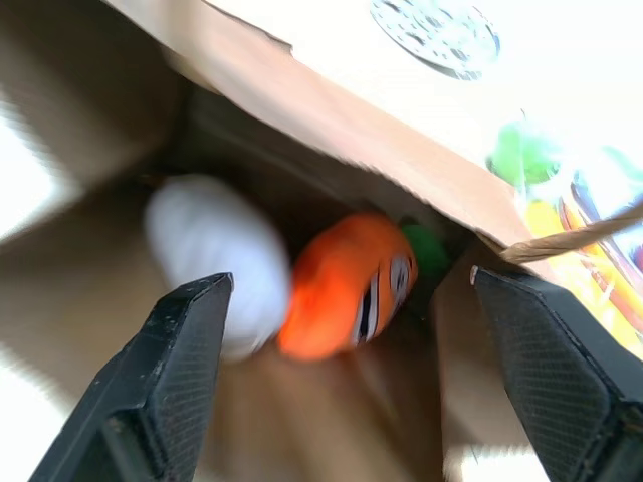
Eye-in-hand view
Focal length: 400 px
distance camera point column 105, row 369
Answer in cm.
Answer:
6 cm
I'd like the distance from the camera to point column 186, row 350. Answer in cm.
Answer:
7 cm
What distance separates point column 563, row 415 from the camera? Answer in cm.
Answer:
7 cm
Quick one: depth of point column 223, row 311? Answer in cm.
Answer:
10 cm
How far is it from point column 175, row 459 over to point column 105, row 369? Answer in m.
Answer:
0.02 m
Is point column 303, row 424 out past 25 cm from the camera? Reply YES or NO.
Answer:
NO
